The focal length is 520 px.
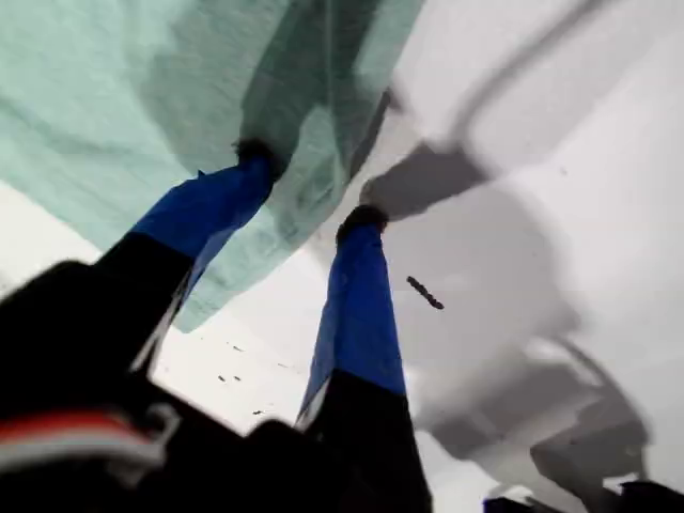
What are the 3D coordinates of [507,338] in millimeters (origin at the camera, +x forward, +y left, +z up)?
(163, -52, -25)

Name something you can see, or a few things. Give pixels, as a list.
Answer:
- cloth [108,108]

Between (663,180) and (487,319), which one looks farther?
(487,319)

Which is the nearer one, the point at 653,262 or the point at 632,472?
the point at 653,262

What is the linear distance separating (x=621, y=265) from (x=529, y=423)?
0.264 feet

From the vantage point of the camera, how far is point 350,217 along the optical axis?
143 millimetres

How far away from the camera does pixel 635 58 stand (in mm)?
101

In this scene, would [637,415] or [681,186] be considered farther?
[637,415]

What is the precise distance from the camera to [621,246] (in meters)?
0.13

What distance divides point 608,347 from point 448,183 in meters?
0.07

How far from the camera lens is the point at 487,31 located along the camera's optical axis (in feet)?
0.35

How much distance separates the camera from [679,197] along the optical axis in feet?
0.39

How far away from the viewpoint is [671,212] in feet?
0.39

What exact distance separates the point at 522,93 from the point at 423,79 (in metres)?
0.02

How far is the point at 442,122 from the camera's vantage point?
0.12 meters

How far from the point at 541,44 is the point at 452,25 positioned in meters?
0.02

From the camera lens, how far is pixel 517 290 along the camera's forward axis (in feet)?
0.49

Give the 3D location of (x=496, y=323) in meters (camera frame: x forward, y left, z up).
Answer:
(0.160, -0.048, -0.020)
